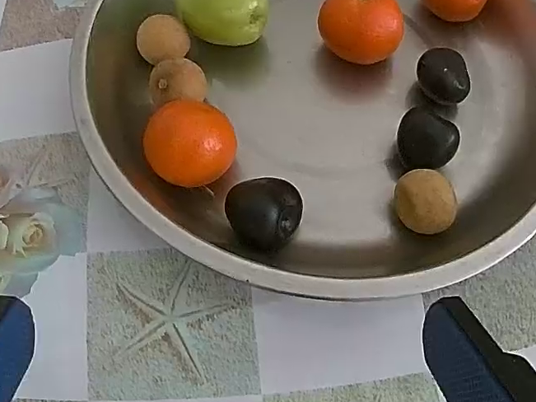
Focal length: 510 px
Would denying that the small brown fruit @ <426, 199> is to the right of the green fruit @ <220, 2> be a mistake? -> yes
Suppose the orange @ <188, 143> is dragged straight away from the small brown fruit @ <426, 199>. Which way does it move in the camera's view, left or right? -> left
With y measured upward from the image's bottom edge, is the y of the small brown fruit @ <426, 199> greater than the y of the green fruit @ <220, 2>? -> no
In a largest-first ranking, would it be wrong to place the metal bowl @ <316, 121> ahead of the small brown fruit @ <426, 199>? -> no
